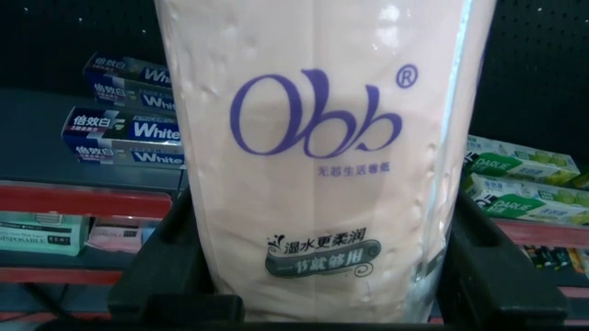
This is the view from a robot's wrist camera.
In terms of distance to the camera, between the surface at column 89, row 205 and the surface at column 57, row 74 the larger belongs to the surface at column 57, row 74.
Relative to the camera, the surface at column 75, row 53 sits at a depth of nineteen inches.
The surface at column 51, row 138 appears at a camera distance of sixteen inches.
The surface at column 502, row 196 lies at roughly seventeen inches from the camera.
